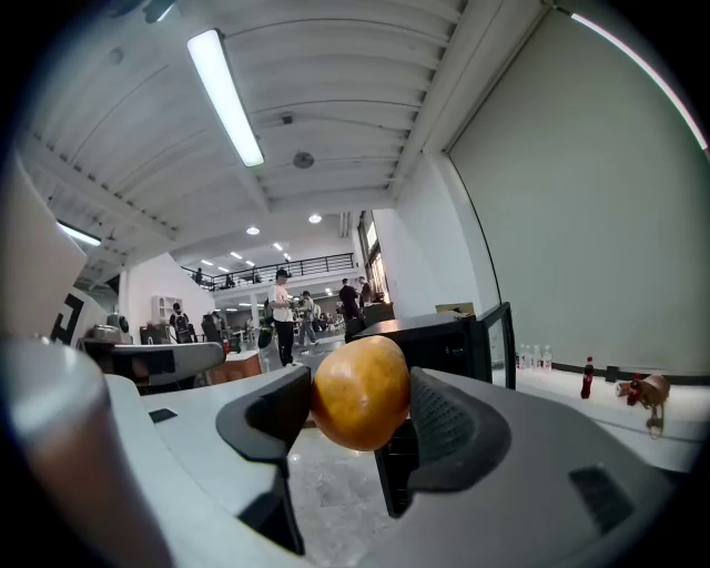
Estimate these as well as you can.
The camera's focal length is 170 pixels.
(1) Distance of the orange fruit located at (x=361, y=392) from the lens in feet?
Solution: The depth of the orange fruit located at (x=361, y=392) is 0.3 feet.
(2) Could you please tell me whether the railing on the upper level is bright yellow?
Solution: The railing on the upper level is actually black, not bright yellow.
(3) Taking the spot at (x=493, y=269) as the closer one, how much farther is the spot at (x=313, y=185) in feet?
Solution: From the camera, the spot at (x=313, y=185) is more distant than the spot at (x=493, y=269) by 3.1 feet.
(4) Which is at a greater distance from the camera, the spot at (x=303, y=144) or the spot at (x=407, y=338)?
Solution: Out of the spot at (x=303, y=144) and the spot at (x=407, y=338), the one further from the camera is the spot at (x=303, y=144).
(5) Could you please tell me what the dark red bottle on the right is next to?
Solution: The dark red bottle is next to a brownish item with a strap or cord hanging from it.
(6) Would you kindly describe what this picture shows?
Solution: It is a wide-angle view of a gripper holding a round orange fruit in a large, white indoor space, with several people in the background.
